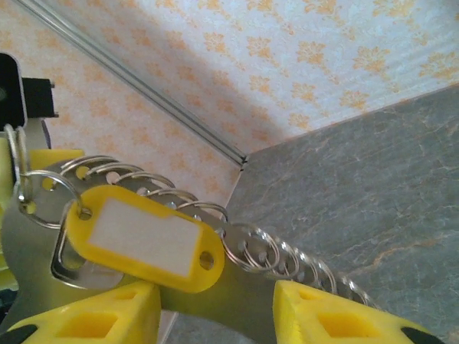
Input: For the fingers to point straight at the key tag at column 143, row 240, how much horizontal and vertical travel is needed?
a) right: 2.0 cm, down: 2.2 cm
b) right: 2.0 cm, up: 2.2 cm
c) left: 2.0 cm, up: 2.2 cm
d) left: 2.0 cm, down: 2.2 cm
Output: c)
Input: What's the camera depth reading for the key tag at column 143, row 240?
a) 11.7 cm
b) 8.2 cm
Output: b)
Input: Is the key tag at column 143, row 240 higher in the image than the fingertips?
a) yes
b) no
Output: a)
